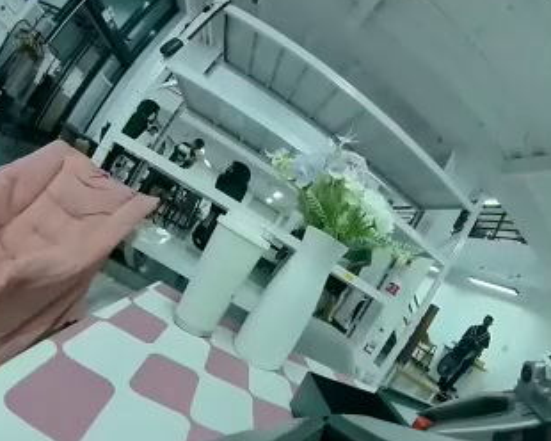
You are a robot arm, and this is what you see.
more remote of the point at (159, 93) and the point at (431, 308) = point at (159, 93)
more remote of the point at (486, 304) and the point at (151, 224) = point at (486, 304)
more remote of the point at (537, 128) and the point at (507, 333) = point at (507, 333)
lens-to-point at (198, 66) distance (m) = 6.9
